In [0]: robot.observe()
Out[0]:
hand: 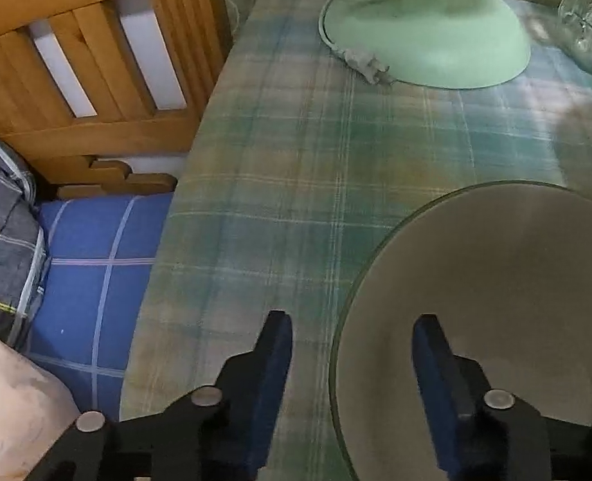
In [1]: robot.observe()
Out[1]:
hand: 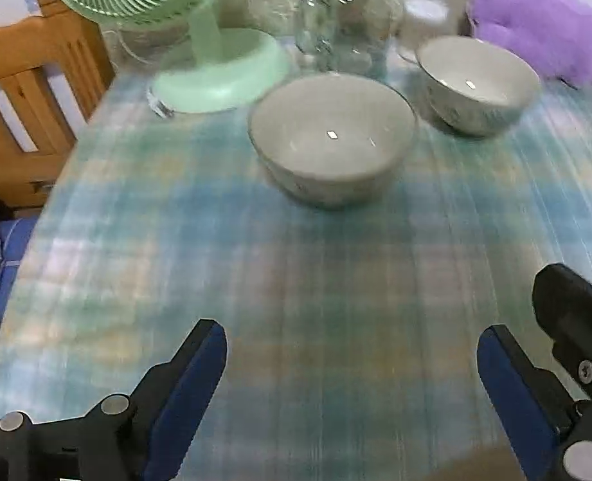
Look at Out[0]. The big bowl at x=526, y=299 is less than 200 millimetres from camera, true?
Yes.
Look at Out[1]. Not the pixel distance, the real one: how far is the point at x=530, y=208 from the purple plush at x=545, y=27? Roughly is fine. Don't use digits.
Two hundred sixty-four millimetres.
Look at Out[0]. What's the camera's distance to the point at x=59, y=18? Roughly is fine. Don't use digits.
Three hundred sixty-six millimetres.
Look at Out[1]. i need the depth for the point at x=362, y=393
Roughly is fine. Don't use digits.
Two hundred thirty-seven millimetres.
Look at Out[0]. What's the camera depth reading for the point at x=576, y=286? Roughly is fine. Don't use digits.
One hundred seventeen millimetres.
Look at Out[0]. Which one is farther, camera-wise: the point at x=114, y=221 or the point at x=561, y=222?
The point at x=114, y=221.
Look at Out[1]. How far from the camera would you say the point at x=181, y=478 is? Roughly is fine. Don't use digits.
Two hundred twelve millimetres.
